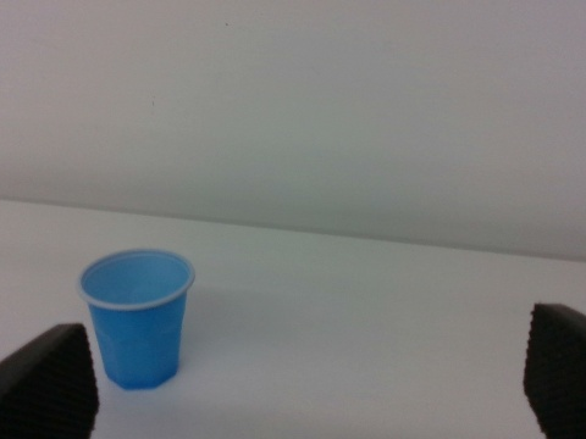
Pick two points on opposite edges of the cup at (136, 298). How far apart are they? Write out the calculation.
True span ≈ 9.2 cm
Endpoints: (136, 250), (136, 388)
Span in pixels = 388 − 250 = 138 px
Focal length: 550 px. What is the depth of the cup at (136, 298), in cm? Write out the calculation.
Distance = focal length × true span / span in pixels = 550 × 9.2 / 138 = 36.7 cm
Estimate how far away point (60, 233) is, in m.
0.545
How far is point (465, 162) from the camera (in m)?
0.602
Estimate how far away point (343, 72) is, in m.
0.573
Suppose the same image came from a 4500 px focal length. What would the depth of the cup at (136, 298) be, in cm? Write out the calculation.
Distance = focal length × true span / span in pixels = 4500 × 9.2 / 138 = 300.0 cm
